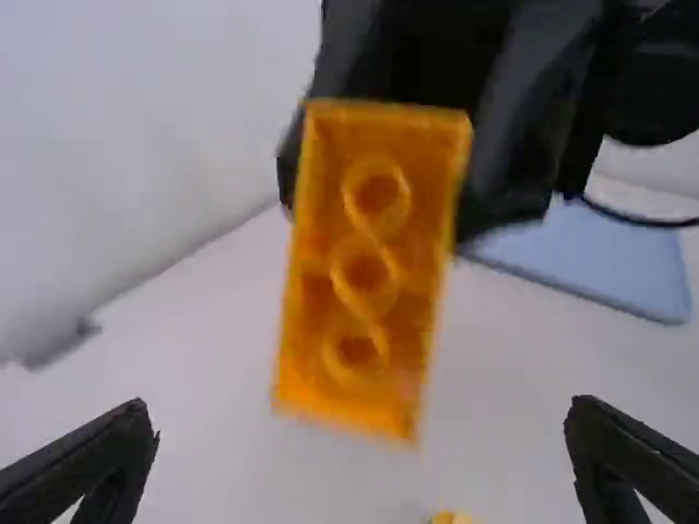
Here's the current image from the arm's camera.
* **farther item, the spot at pixel column 355, row 144 vs the spot at pixel column 188, row 122:** The spot at pixel column 188, row 122
* **the spot at pixel column 237, row 269 vs the spot at pixel column 37, row 355 nearer camera:** The spot at pixel column 37, row 355
* **the spot at pixel column 163, row 212 depth (from camera):** 0.489 m
